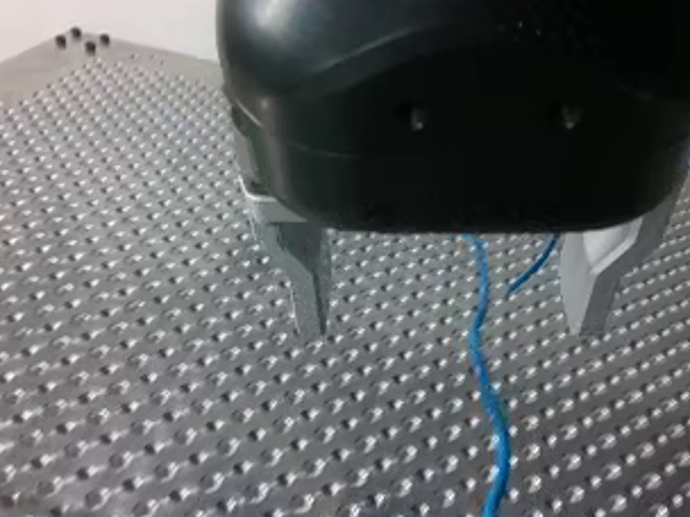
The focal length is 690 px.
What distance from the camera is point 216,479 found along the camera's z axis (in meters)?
0.30

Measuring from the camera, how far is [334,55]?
75 millimetres

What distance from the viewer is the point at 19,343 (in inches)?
13.99

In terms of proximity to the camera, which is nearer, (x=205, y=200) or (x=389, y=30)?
(x=389, y=30)

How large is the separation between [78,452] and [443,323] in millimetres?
212

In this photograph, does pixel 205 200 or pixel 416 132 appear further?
pixel 205 200

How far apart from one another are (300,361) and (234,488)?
0.283 ft

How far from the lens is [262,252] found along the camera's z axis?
451 millimetres

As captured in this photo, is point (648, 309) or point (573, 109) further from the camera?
point (648, 309)

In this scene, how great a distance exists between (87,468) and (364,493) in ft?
0.39

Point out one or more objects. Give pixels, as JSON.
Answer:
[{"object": "blue cable", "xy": [486, 384]}]

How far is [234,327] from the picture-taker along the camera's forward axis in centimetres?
38.6

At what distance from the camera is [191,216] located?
0.47m

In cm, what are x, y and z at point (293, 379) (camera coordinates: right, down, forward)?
(-2.6, 6.3, 35.8)

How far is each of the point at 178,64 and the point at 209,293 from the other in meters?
0.38

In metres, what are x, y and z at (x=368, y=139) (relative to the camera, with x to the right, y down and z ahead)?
(0.003, -0.014, 0.082)

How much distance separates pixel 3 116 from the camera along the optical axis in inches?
22.06

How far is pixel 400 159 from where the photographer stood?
8.4cm
